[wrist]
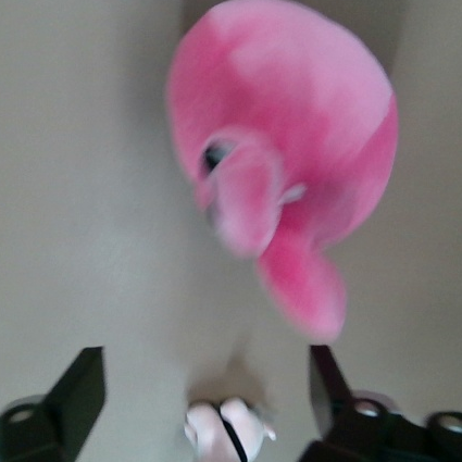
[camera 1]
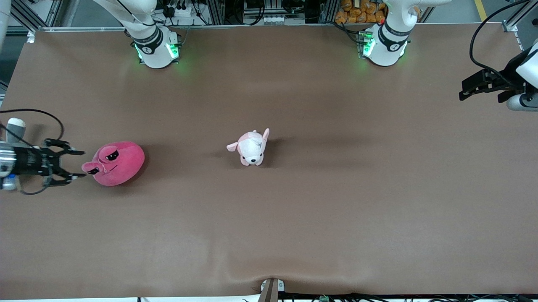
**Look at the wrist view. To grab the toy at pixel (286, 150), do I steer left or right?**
Confirmed: right.

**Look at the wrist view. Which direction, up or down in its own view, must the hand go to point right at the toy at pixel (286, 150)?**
Should be up.

